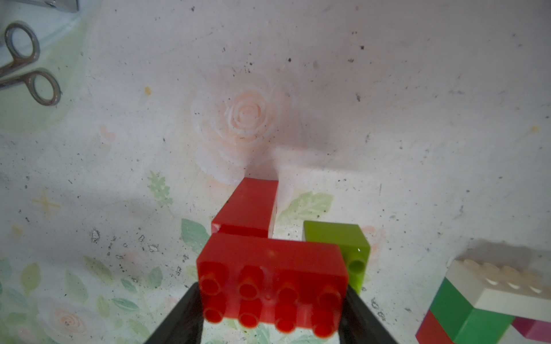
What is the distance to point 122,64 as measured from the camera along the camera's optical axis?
16.2 centimetres

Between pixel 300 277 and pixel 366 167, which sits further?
pixel 366 167

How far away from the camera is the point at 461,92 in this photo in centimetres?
14.1

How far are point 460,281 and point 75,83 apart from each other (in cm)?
37.4

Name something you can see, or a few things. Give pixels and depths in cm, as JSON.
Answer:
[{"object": "studded red brick", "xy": [271, 280], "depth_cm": 8.1}]

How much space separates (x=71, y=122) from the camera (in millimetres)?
182

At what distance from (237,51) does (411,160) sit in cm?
16.2

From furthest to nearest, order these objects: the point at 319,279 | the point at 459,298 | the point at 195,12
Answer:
the point at 459,298
the point at 195,12
the point at 319,279

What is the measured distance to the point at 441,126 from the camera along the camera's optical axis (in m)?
0.148

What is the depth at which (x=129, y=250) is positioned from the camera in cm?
22.0

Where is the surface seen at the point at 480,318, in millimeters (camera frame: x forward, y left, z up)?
(156, -171, -105)

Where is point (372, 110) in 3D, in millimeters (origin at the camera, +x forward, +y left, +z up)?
(151, -80, 51)

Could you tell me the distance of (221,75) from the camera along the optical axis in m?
0.156

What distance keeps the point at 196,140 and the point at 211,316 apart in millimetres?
133

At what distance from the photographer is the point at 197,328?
82mm

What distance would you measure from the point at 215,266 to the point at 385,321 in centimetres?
22.2

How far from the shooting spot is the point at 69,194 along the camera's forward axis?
20.7 cm

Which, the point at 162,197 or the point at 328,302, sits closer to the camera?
the point at 328,302
